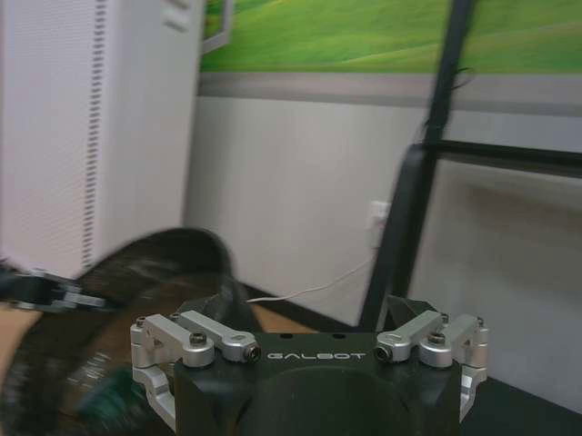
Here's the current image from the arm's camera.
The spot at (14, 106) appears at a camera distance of 101.2 centimeters.
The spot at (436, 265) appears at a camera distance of 90.7 centimeters.
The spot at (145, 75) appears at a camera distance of 87.5 centimeters.
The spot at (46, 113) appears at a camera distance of 91.6 centimeters.
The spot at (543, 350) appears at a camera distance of 79.7 centimeters.
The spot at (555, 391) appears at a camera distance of 78.9 centimeters.
